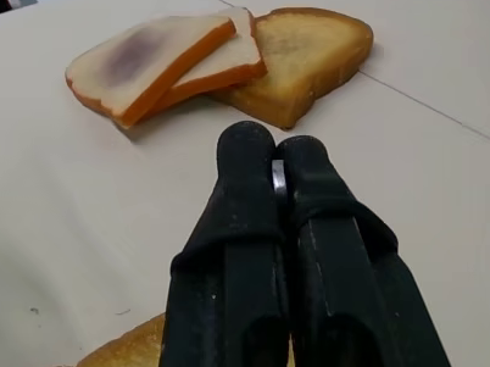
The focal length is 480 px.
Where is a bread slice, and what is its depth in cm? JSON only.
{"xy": [121, 77], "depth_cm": 34.4}
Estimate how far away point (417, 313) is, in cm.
6.1
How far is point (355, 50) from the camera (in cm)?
35.0
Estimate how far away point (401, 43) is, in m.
0.38
